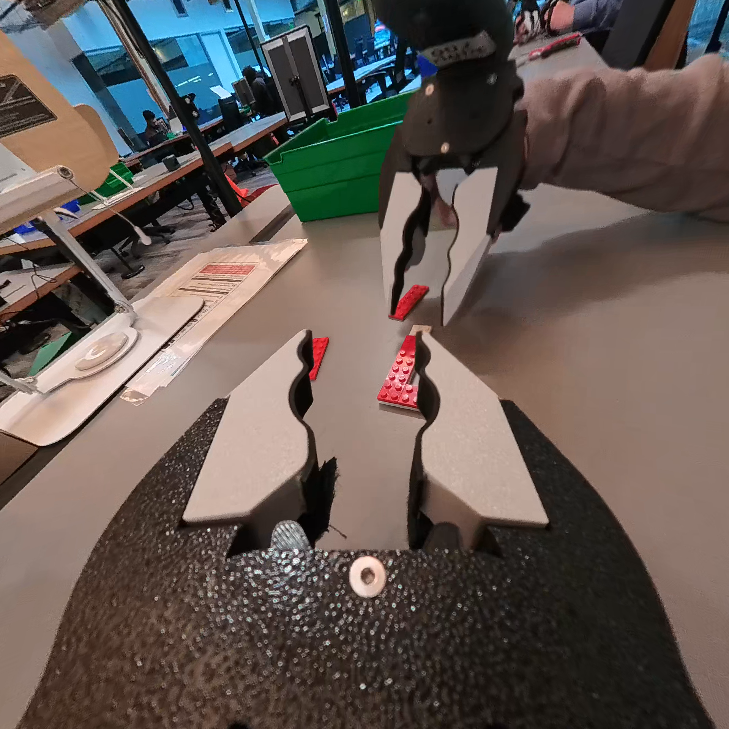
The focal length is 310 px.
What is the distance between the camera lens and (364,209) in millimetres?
465

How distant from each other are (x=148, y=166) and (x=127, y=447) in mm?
5908

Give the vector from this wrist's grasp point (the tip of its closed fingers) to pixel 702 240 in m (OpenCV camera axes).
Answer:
(0.267, -0.083, 0.089)

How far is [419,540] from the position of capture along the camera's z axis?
15.4 centimetres

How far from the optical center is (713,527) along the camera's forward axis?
0.421ft

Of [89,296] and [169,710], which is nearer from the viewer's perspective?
[169,710]

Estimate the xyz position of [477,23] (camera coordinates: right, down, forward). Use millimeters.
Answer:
(56, -169, 151)

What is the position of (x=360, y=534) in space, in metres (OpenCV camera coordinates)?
(-0.002, 0.091, 0.164)

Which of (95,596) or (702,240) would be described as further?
(702,240)

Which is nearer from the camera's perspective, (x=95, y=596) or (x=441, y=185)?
(x=95, y=596)

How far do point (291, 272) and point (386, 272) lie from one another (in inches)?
8.19

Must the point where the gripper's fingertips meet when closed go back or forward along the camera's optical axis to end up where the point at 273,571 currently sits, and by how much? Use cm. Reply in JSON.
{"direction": "back", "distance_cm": 10.2}

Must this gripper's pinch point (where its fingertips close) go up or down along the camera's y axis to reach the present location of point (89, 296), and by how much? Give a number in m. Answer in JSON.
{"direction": "up", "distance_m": 0.352}

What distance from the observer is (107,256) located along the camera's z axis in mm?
3888

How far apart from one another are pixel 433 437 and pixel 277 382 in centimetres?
5.1

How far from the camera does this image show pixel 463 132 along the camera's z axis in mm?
197

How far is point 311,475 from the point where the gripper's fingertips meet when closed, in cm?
9.0

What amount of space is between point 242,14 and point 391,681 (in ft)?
24.259

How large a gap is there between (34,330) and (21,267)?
0.946 metres

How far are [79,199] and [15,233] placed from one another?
0.351 metres

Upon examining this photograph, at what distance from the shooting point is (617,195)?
10.16 inches

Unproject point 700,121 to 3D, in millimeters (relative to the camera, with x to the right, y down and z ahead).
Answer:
(225, -163, 205)

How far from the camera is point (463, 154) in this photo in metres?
0.199

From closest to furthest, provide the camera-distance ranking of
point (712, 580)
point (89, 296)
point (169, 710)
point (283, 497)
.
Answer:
point (169, 710) → point (283, 497) → point (712, 580) → point (89, 296)

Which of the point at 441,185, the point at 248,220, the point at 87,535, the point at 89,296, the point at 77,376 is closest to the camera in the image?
the point at 87,535

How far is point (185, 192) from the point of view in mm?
1737

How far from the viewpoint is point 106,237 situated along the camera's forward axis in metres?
1.404
